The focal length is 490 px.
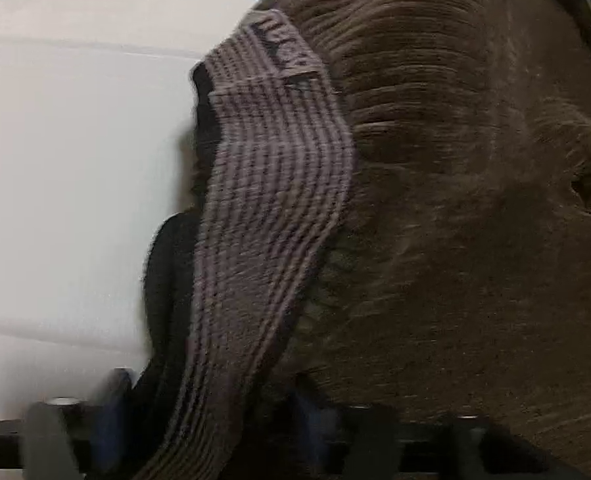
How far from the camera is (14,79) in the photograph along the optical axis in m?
0.21

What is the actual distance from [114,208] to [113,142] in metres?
0.03

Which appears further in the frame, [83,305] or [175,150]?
[175,150]

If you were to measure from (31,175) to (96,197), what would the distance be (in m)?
0.04

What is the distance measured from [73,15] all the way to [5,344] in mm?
180

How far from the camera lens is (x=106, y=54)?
23.3 cm

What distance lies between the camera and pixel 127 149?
0.735 feet

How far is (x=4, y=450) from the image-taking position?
0.244 ft

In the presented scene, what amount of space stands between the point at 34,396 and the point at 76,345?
0.03 m

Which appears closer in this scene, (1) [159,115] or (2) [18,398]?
(2) [18,398]

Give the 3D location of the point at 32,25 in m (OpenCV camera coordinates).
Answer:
(-0.139, -0.122, 0.223)

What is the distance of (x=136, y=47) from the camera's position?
239 millimetres

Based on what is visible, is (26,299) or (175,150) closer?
(26,299)

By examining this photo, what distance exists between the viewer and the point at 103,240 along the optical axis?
0.21m

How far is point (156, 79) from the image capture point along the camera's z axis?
238 mm

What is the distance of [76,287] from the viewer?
20.1 cm

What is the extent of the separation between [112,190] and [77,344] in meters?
0.07

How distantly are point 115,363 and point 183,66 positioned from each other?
0.506ft

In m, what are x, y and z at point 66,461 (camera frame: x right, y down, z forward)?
(-0.037, 0.037, 0.070)

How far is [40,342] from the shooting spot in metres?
0.19

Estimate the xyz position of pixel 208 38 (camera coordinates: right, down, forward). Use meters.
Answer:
(-0.045, -0.112, 0.254)
